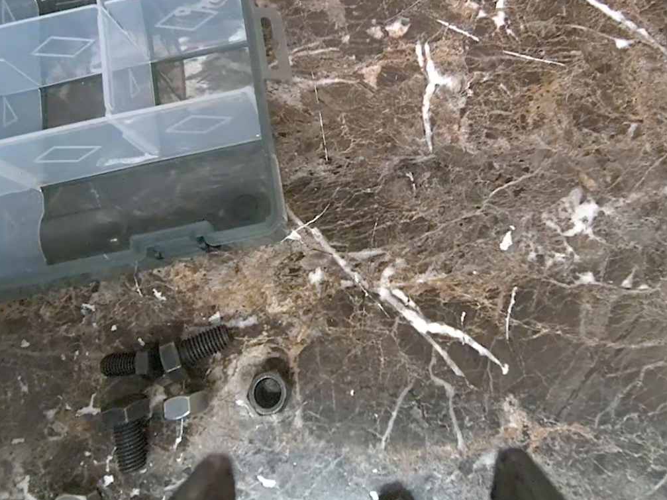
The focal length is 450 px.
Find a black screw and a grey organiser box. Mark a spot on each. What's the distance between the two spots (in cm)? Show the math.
Black screw: pixel (125, 414), depth ≈ 22.6 cm
Grey organiser box: pixel (32, 80), depth ≈ 28.1 cm
Offset across the image ≈ 19.5 cm
Depth offset = 28.1 − 22.6 = 5.5 cm
Distance = √(offset across the image² + depth offset²) = √(19.5² + 5.5²) = 20.3 cm
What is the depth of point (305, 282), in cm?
26.1
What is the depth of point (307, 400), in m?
0.246
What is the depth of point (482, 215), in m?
0.266
